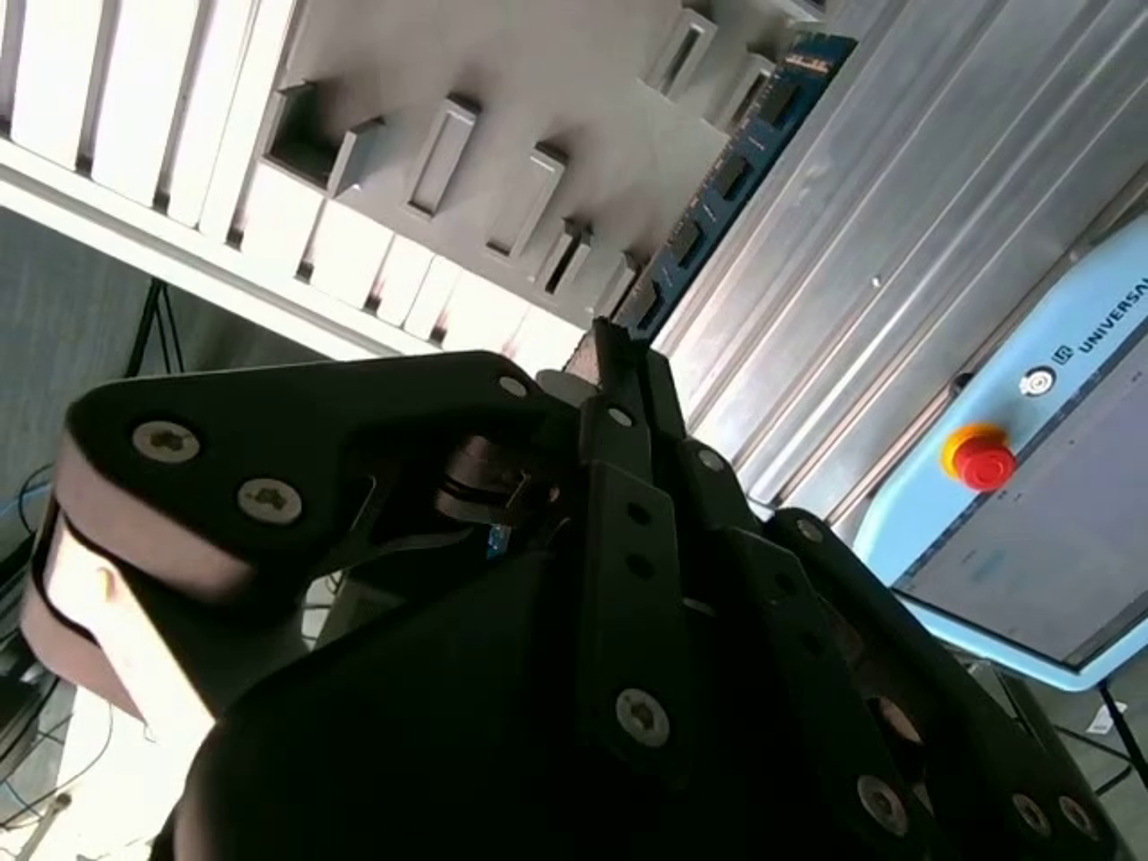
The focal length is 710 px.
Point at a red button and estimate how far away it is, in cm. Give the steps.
Position in the image: (987, 465)
Edge pixels: (963, 443), (1003, 483)
Span in the image = sqrt((1003 - 963)^2 + (483 - 443)^2) = 57 px
Real span ≈ 3.0 cm
Depth = focal length * real span / span in the image = 710 * 3.0 / 57 = 37.4 cm
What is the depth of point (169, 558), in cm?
7.1
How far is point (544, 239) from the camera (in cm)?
36.7
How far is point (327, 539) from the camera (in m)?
0.08
